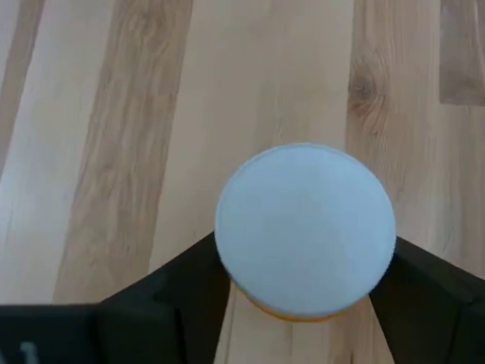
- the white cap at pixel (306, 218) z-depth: 0.08m
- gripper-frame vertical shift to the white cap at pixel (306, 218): 0.02m up
